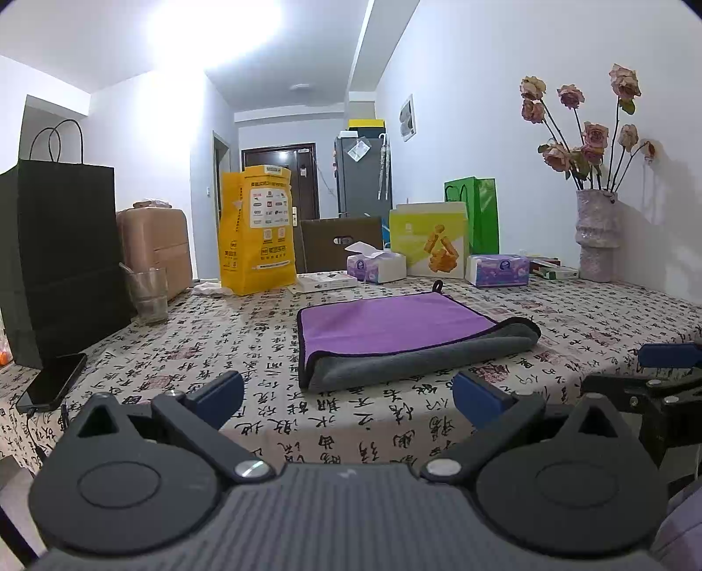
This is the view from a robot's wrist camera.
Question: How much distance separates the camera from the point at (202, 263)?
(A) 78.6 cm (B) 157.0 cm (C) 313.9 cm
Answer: C

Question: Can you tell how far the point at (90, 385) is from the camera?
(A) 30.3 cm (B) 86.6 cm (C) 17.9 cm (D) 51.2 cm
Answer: A

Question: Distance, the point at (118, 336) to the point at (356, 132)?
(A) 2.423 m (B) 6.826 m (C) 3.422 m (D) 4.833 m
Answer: C

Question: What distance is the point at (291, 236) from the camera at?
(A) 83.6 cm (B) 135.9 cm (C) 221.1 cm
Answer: A

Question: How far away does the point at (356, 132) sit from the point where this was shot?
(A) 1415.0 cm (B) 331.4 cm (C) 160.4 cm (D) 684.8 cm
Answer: B

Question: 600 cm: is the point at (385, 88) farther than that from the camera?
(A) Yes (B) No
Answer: B

